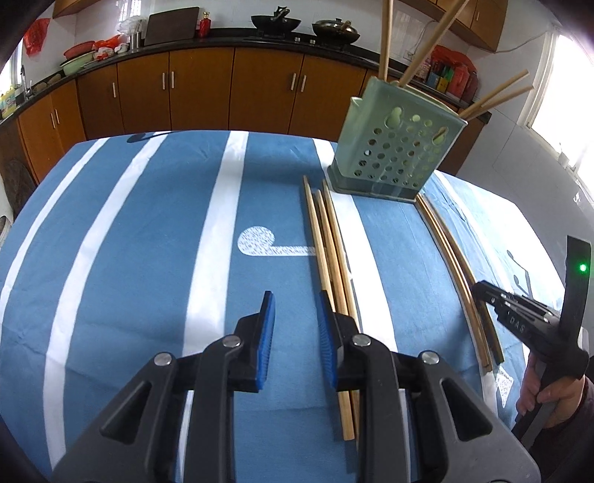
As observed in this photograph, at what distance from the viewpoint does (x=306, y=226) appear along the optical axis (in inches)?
8.77

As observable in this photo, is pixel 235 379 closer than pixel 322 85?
Yes

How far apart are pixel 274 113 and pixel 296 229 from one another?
1.275 meters

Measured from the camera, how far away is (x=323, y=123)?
1.306 meters

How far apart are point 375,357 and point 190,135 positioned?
36.5 centimetres

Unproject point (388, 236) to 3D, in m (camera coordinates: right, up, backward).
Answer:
(0.102, 0.006, -0.239)

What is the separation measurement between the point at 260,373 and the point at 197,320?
0.097 metres

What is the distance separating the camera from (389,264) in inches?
8.37

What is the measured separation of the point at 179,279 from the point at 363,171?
222mm

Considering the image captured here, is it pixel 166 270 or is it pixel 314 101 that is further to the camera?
pixel 314 101

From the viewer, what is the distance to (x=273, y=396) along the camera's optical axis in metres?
0.122

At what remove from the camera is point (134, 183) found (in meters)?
0.216

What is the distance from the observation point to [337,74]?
3.430 feet

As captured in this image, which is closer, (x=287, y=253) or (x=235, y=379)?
(x=235, y=379)

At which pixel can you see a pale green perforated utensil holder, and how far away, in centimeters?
[397, 156], 23.1 centimeters

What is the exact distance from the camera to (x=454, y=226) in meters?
0.287

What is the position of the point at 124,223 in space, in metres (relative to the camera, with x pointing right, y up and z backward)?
(-0.171, 0.019, -0.179)

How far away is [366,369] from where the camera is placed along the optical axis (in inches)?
2.47
